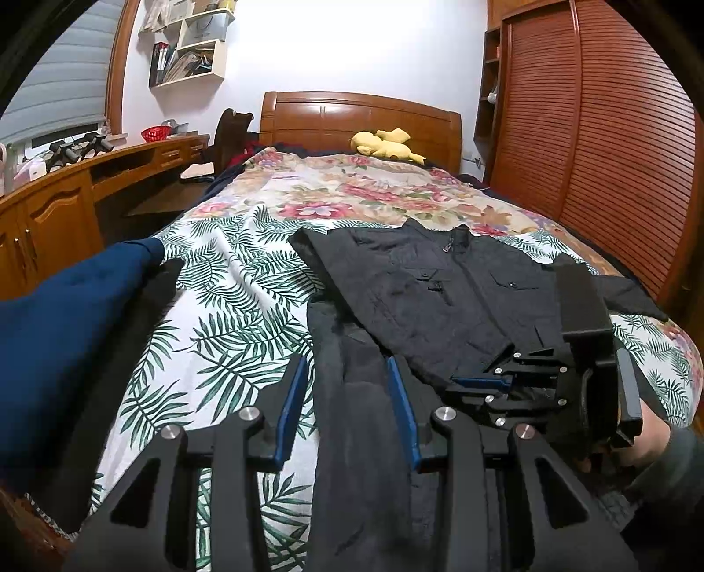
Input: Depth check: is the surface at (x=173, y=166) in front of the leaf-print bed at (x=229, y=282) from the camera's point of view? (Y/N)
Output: N.
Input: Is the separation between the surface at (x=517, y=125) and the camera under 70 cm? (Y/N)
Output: N.
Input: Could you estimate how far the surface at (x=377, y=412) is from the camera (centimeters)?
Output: About 19.1 cm.
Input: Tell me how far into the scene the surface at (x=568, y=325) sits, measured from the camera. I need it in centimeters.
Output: That's 10.5 cm.
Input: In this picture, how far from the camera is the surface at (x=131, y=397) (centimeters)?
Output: Approximately 17.4 cm.
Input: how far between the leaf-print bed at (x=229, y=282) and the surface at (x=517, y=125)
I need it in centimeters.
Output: It comes to 175.8 cm.
